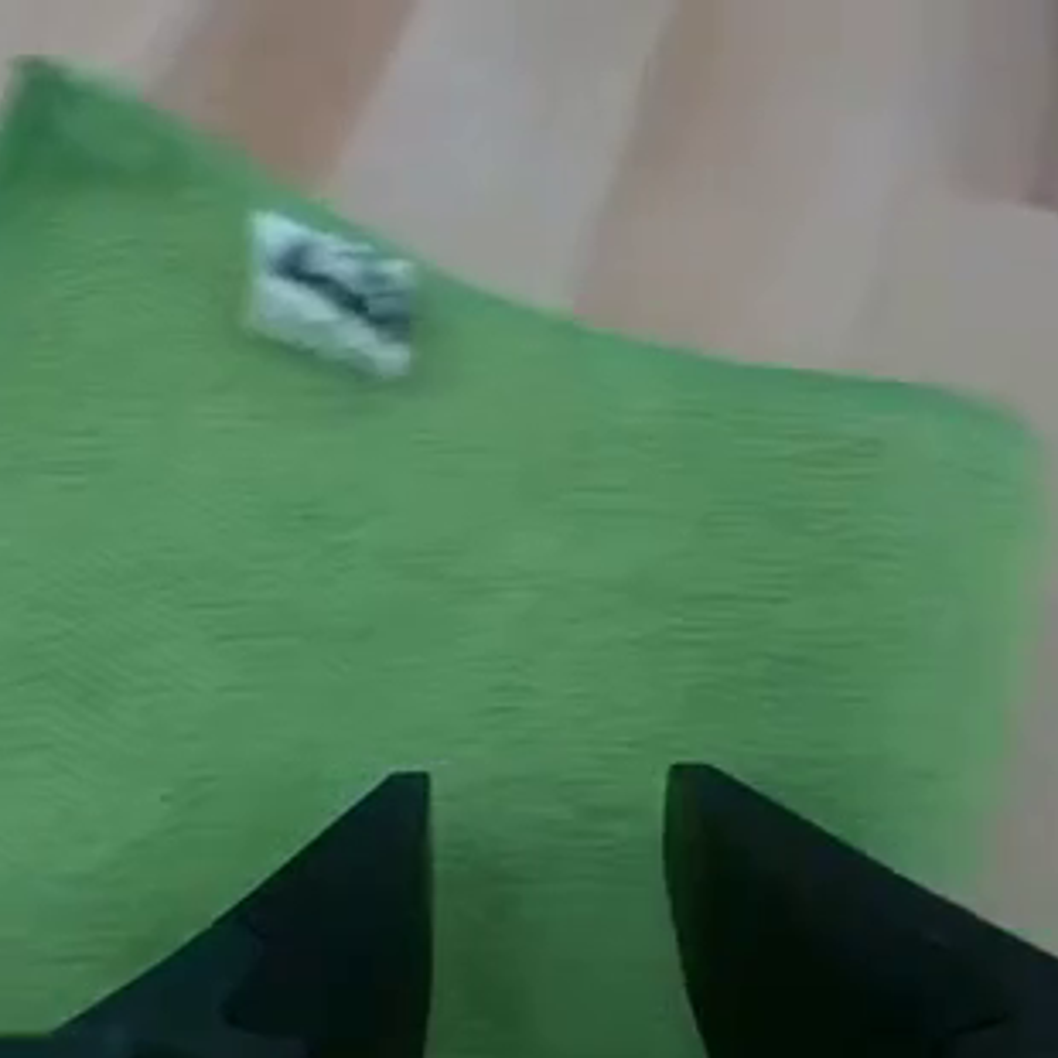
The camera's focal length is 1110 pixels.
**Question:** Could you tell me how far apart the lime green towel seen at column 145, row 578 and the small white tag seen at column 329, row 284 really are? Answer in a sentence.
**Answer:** A straight line from the lime green towel seen at column 145, row 578 to the small white tag seen at column 329, row 284 would be 2 inches long.

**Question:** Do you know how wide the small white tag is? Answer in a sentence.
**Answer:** To grasp the small white tag, the gripper must open about 1 inch.

